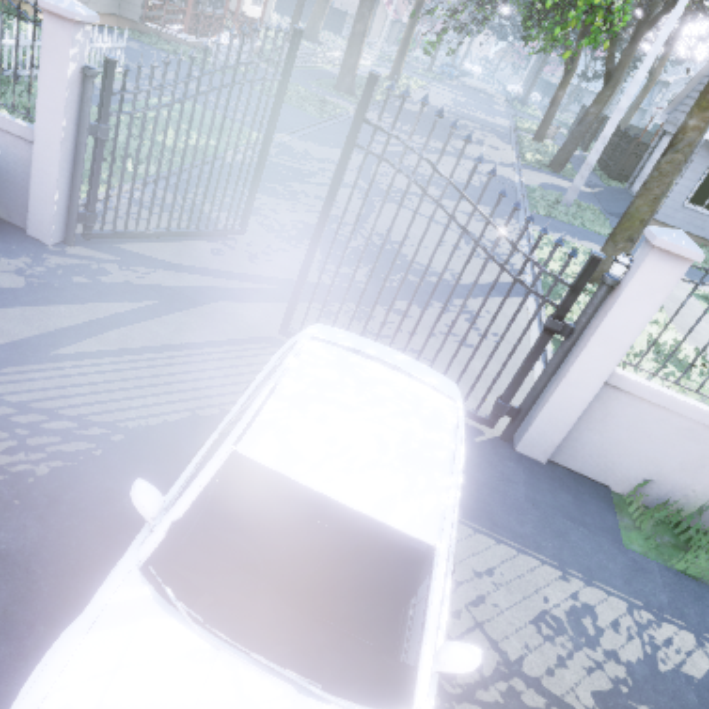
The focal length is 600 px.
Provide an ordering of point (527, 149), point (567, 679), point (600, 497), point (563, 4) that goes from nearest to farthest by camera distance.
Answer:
point (567, 679)
point (600, 497)
point (563, 4)
point (527, 149)

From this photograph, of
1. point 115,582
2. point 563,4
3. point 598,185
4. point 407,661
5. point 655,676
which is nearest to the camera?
point 115,582

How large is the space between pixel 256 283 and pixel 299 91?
1737 cm

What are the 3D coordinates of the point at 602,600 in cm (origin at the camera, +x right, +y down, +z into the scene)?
(204, 208, 534)

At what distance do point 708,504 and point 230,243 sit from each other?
22.2ft

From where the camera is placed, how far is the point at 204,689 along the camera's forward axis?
7.77 ft

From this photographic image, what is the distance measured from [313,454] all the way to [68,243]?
214 inches

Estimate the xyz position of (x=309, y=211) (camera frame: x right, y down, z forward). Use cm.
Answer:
(-94, -272, 1164)

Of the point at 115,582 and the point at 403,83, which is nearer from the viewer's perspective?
the point at 115,582

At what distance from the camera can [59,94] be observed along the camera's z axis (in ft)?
20.1

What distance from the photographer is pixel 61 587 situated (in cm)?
344

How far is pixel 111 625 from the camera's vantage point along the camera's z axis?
2.48 meters

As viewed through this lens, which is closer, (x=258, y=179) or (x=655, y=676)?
(x=655, y=676)

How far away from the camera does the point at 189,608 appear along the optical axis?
266cm

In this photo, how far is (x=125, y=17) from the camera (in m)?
21.9

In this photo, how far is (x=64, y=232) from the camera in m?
7.09

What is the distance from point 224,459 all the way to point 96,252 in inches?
206

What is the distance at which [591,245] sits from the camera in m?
17.4

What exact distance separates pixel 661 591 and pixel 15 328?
640cm

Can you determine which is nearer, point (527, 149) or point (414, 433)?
point (414, 433)

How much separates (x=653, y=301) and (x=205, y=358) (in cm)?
428

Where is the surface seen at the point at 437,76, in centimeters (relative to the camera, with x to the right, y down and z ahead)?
(763, -2743, 6259)

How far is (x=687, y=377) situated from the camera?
1075cm
